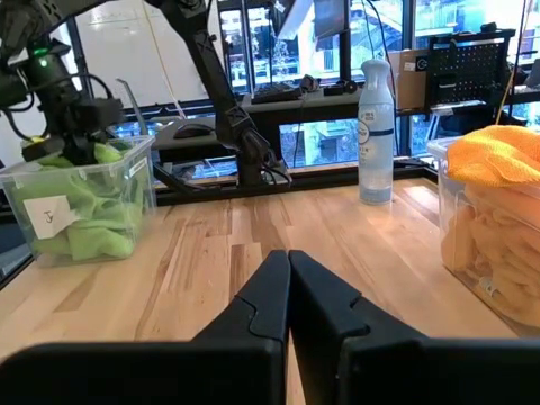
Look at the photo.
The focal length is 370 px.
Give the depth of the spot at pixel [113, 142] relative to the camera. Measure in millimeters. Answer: About 583 millimeters
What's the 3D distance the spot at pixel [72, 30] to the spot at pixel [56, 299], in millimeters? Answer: About 3467 millimeters
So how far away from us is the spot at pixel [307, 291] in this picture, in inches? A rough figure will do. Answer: About 3 inches
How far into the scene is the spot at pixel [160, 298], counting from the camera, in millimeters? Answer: About 433 millimeters
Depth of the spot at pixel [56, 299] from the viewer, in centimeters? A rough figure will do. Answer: About 45 centimeters
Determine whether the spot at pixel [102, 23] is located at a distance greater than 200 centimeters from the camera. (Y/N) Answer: Y
